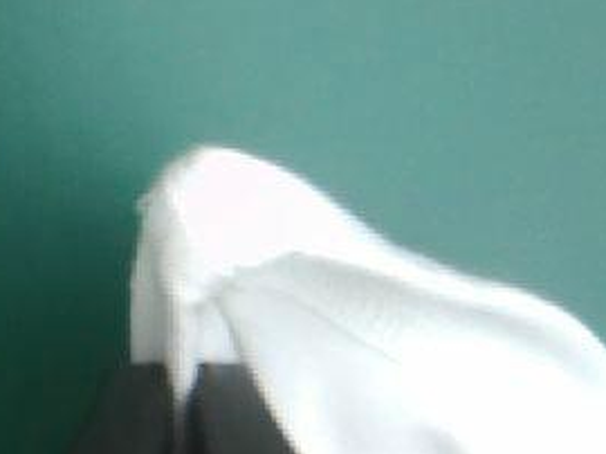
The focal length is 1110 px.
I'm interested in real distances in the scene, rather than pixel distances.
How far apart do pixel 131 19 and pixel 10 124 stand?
0.024m

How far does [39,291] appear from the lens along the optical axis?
16.4 centimetres

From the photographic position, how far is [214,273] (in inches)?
6.42

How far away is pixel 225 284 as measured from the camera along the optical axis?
16.3cm

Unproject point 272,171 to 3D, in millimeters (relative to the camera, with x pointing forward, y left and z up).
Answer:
(169, 5, 8)

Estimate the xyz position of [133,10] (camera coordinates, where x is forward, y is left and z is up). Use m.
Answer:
(0.164, 0.025, 0.033)

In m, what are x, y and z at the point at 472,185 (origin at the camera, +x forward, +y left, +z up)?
(0.175, -0.026, 0.007)

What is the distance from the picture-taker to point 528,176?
0.176 m

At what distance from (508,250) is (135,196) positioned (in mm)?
58

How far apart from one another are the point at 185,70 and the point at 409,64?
3.5 cm

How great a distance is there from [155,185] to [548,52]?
6.4 cm

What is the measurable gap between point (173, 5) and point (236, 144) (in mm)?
23

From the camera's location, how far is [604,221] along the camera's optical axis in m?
0.179

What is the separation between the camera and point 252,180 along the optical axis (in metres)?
0.168

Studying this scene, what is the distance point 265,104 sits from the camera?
0.553ft

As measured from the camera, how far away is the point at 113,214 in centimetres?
16.5

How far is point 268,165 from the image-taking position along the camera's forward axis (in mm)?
169
